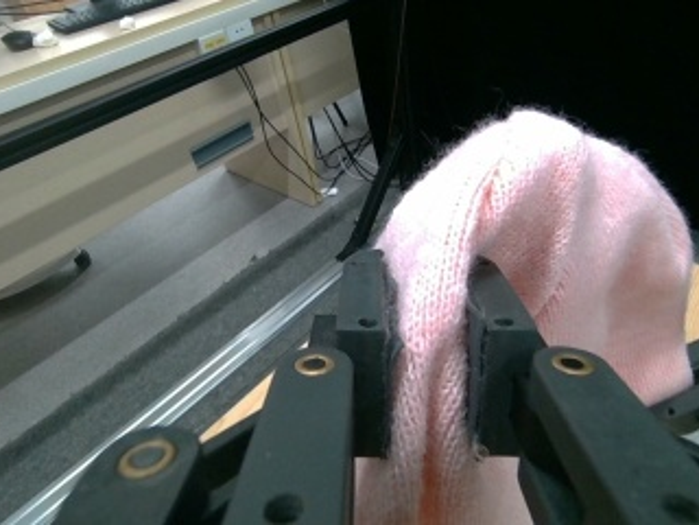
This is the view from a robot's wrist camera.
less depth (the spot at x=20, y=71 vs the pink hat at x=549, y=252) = The pink hat at x=549, y=252
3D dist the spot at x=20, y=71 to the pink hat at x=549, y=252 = 122 centimetres
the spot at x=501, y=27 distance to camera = 126 centimetres
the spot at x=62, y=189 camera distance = 114 centimetres
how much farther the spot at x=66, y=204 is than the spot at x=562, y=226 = 105 centimetres
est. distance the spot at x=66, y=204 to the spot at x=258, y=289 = 55 centimetres
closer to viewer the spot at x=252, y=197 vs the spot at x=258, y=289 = The spot at x=258, y=289
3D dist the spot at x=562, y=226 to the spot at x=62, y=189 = 127 centimetres
